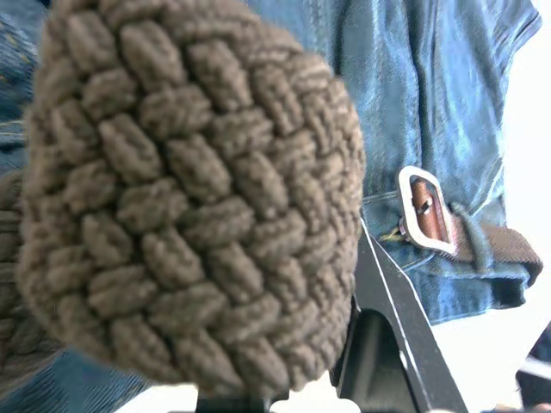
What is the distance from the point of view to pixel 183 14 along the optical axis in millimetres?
49

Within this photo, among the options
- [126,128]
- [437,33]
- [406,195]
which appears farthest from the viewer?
[437,33]

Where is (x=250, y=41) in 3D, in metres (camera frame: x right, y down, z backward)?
(-0.004, -0.025, -0.051)

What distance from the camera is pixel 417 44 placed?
0.732ft

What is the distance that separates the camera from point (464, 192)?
261 millimetres

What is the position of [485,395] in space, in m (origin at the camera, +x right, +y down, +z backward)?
(0.192, 0.180, -0.312)

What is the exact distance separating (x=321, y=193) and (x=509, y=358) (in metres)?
0.42

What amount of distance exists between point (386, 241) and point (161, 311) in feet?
0.53

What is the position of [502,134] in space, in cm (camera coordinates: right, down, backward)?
(22.4, -7.0, -33.7)

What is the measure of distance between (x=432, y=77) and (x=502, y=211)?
153 millimetres

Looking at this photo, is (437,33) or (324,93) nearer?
(324,93)

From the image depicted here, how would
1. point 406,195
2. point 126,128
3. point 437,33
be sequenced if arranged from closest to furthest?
1. point 126,128
2. point 406,195
3. point 437,33

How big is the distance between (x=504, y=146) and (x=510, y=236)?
0.14 m

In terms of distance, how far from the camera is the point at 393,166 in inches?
7.81

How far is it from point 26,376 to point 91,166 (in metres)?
0.05

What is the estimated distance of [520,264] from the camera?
0.849ft

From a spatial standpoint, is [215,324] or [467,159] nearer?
[215,324]

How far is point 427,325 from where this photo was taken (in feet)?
0.20

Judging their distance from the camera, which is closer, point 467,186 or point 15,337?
point 15,337

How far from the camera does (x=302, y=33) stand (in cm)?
17.0

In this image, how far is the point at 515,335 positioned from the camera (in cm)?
36.8

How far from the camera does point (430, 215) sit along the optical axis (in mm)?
190

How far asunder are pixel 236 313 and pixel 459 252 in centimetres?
21.6
